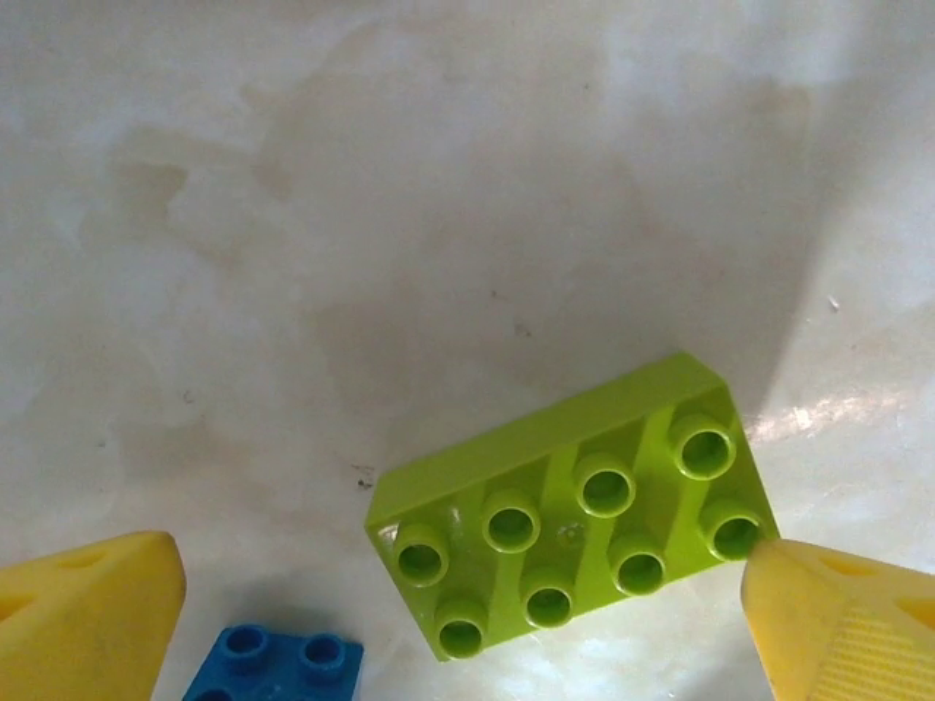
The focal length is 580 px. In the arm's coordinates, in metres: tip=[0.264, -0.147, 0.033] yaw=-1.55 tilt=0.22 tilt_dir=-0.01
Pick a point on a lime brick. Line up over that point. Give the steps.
Lime brick: pixel (621, 489)
Going straight down, the gripper lands at: (462, 554)
Offset right in the picture: about 0.025 m
Offset up in the picture: about 0.012 m
Picture right, in the arm's axes = (cos(yaw), sin(yaw)) = (cos(-1.55), sin(-1.55)) = (0.021, -1.000)
Picture up, in the arm's axes = (-sin(yaw), cos(yaw)) = (1.000, 0.021)
Move = offset right * picture right + offset up * picture up = 0.025 * (0.021, -1.000) + 0.012 * (1.000, 0.021) = (0.013, -0.025) m
Target = tip + move = (0.264, -0.147) + (0.013, -0.025) = (0.277, -0.172) m
Distance to move = sqrt(0.013^2 + (-0.025)^2) = 0.028 m
Lined up to begin with (within 0.02 m)? 0.028 >= 0.02, so no
